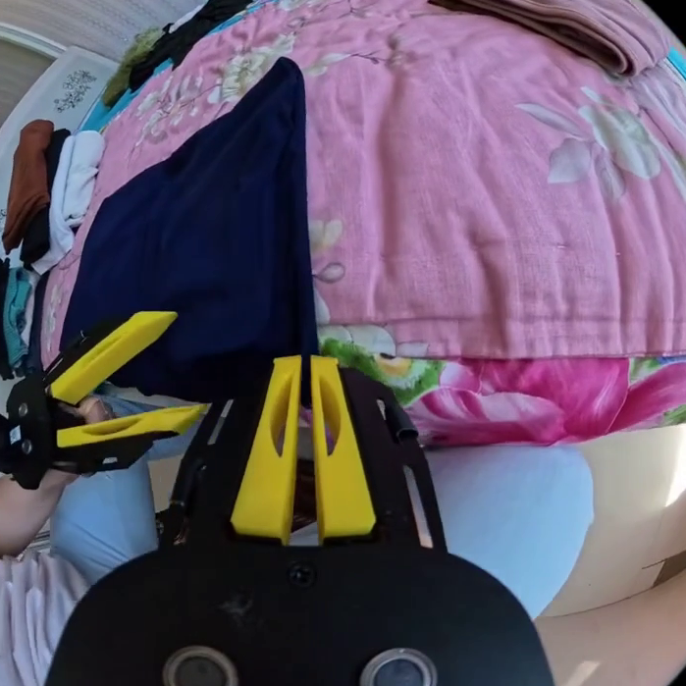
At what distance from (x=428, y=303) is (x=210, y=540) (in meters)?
0.147

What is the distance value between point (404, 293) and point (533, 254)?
76mm

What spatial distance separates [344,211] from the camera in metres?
0.170

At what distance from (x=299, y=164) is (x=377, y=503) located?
20.9cm

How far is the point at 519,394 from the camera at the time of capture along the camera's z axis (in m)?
0.136

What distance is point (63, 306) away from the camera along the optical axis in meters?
0.376

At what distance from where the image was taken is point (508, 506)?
0.465 feet

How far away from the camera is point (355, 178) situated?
173 millimetres

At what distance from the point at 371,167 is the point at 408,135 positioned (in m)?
0.035

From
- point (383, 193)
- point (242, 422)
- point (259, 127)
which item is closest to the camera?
point (242, 422)

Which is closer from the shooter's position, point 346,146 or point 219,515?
point 219,515

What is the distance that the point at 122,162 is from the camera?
0.368m

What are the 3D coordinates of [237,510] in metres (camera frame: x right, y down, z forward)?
(-0.025, 0.041, 0.056)

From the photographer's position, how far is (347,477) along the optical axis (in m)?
0.068

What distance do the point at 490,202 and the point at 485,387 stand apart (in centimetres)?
10.4

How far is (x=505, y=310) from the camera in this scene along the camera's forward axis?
0.136 meters

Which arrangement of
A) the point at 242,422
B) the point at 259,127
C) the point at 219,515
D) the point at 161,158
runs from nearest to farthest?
the point at 219,515
the point at 242,422
the point at 259,127
the point at 161,158

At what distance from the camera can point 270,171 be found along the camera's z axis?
0.185 m

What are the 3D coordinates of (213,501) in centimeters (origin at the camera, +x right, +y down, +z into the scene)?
(-3.1, 4.0, 5.6)

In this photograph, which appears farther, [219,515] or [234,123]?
[234,123]

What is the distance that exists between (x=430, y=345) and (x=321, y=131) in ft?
0.612

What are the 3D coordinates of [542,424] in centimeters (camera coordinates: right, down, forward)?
(12.0, 4.5, 13.7)

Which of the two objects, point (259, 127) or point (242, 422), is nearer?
point (242, 422)
